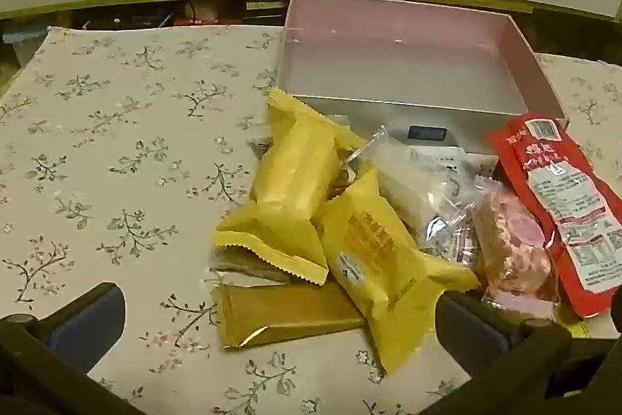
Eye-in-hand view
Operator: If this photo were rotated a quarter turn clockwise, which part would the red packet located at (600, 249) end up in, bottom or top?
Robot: bottom
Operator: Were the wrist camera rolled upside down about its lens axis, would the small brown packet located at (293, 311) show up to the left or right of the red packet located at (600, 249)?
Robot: right
